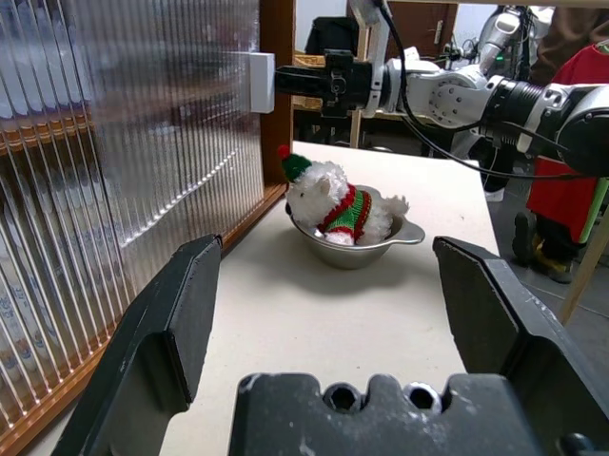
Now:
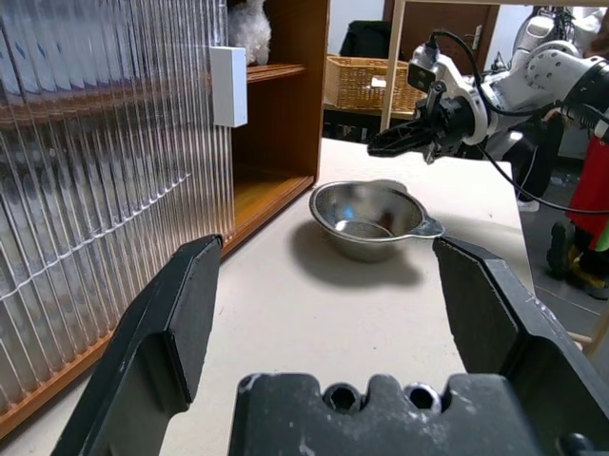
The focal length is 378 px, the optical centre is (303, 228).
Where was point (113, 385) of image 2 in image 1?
on the gripper
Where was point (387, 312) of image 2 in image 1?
[373, 319]
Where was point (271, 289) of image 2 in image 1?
[256, 303]
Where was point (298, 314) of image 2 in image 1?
[285, 328]
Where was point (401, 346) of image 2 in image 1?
[389, 354]
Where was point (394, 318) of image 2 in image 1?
[380, 326]
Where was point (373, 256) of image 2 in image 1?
[355, 262]
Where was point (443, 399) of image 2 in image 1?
on the gripper
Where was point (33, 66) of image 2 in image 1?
out of view
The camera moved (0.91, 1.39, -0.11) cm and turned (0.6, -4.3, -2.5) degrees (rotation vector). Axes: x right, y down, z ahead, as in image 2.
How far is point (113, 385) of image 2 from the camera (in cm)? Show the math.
In image 1: it moves with the camera, so can't triangulate
Depth by eye ~ 6.1 cm
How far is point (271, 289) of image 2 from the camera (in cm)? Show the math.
In image 1: (256, 303)
Lens distortion: small
Without the rotation = (256, 303) rotated by (-0.6, 4.3, 2.5) degrees = (281, 305)
Disparity in y = 305 - 289 = 16 px
Pixels from centre = 305 - 228 = 77 px
Depth = (focal length * move down - pixels from centre * move ahead) / disparity = (378 * 1.39 - 77 * (-0.11)) / 16 = (525.42 - (-8.47)) / 16 = 533.89 / 16 = 33.4 cm
